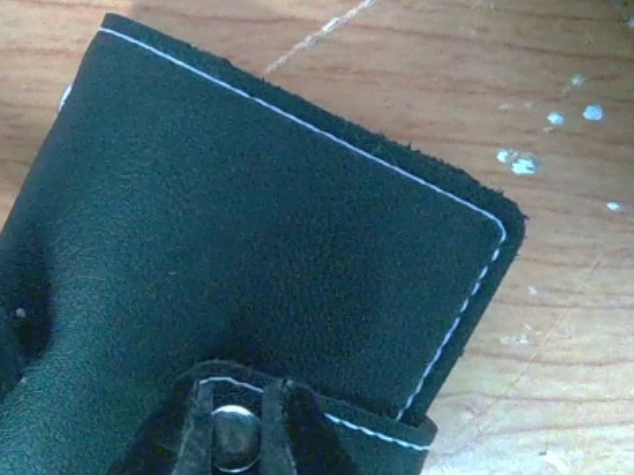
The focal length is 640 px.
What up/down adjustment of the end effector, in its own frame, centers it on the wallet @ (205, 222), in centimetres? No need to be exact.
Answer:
2 centimetres up
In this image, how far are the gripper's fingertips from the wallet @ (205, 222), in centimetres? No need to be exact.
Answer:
about 3 centimetres
